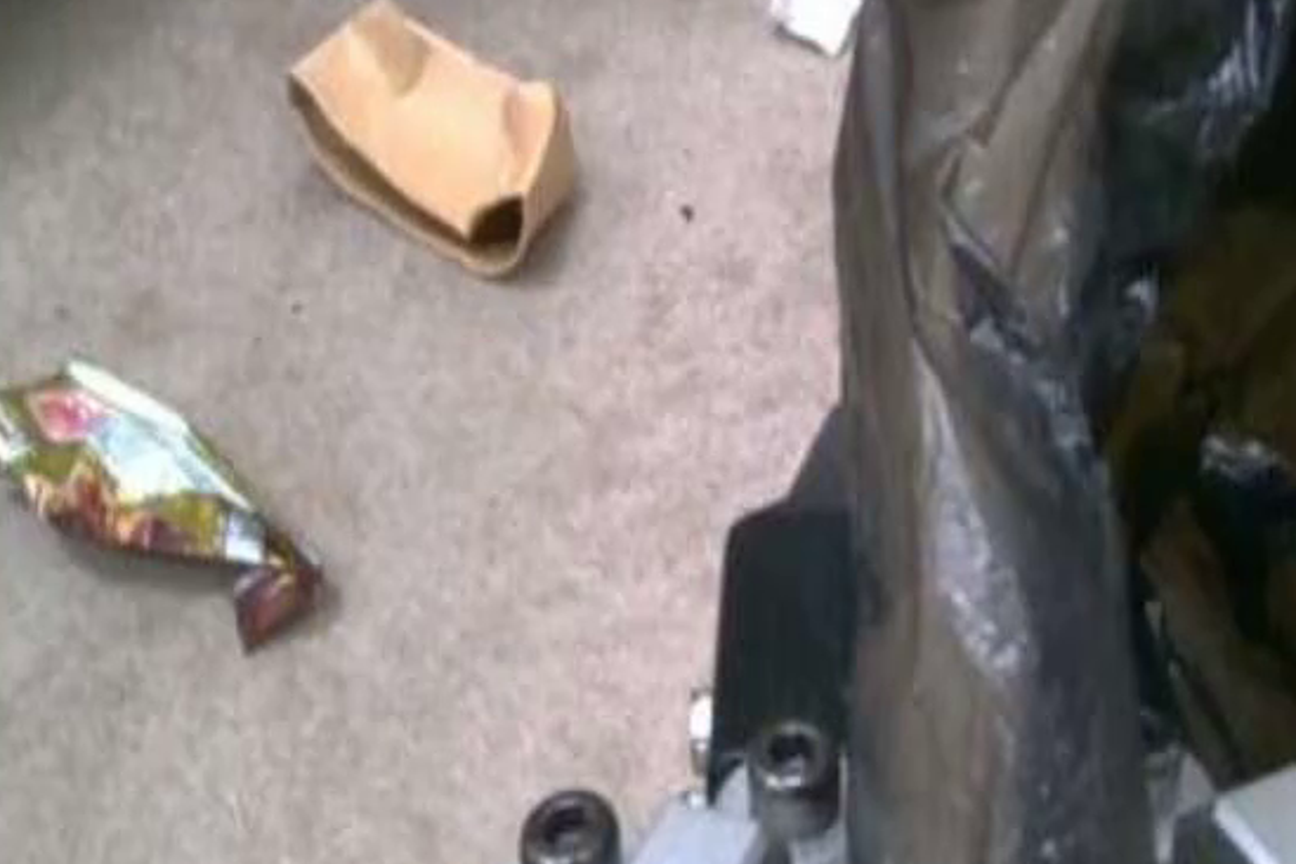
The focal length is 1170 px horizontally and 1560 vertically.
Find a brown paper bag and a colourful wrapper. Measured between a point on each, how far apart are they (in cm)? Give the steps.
Brown paper bag: at (430, 138), depth ≈ 69.0 cm
Colourful wrapper: at (142, 494), depth ≈ 53.6 cm
Difference in the image plane ≈ 17.6 cm
Depth difference = 69.0 − 53.6 = 15.4 cm
Total distance = √(difference in the image plane² + depth difference²) = √(17.6² + 15.4²) = 23.4 cm
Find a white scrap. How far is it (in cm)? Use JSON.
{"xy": [815, 8], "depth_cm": 83.3}
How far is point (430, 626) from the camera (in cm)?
52.1
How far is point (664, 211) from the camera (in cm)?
71.2
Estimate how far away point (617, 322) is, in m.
0.649
